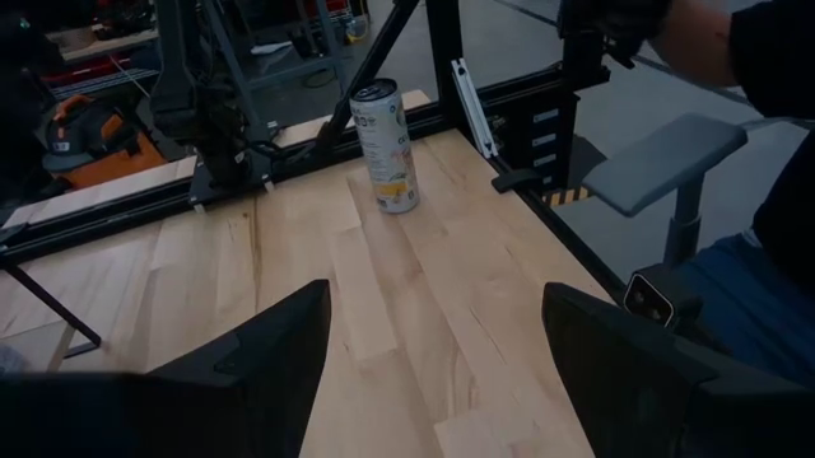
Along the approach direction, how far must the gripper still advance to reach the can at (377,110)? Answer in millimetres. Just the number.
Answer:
356
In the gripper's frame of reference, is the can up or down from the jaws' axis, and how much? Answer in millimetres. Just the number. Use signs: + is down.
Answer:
-29
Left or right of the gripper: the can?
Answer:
left
